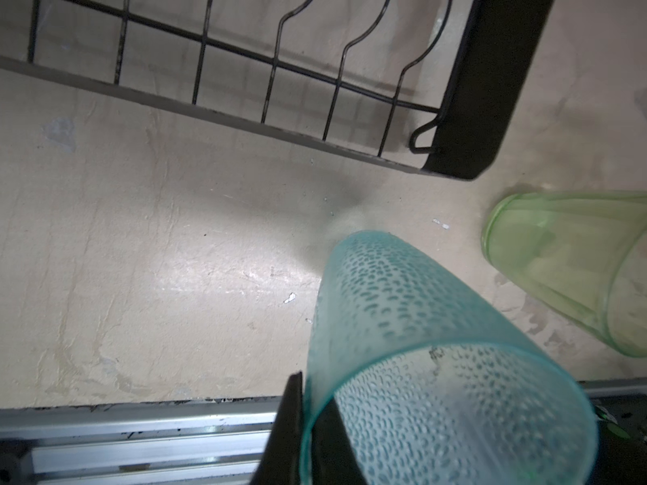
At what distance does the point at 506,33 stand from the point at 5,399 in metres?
0.365

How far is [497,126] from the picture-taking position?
130mm

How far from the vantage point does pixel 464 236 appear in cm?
22.2

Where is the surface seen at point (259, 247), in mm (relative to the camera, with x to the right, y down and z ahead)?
(-46, 3, 187)

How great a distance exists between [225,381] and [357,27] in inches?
9.67

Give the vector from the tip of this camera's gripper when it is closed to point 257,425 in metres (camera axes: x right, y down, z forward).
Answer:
(-0.049, 0.095, 0.134)

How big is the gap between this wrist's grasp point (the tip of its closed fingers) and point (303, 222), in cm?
11.3

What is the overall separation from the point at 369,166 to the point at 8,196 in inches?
8.64

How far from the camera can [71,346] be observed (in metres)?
0.176

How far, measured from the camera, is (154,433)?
21.2cm

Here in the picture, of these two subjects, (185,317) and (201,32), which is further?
(185,317)

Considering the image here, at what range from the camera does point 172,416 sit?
20.8cm

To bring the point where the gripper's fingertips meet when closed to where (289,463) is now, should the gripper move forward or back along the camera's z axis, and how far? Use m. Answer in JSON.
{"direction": "back", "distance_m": 0.040}

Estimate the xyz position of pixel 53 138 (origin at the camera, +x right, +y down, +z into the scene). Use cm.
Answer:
(-15.3, -5.5, 14.3)

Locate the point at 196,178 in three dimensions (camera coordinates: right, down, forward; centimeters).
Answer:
(-8.1, -3.8, 16.6)

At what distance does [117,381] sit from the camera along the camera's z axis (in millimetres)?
190

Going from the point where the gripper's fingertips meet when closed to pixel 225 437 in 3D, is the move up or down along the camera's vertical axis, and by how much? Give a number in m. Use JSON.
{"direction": "down", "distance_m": 0.102}

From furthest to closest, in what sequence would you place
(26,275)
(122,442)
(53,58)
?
1. (122,442)
2. (26,275)
3. (53,58)

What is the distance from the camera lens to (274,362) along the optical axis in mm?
215

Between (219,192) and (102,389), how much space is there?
16.0cm

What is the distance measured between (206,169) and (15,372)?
0.183 meters

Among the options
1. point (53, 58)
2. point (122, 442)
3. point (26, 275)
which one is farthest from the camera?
point (122, 442)

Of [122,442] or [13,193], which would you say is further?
[122,442]

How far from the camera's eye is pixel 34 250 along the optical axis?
156mm

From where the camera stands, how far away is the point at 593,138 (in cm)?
22.5

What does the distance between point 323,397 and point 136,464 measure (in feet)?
0.808
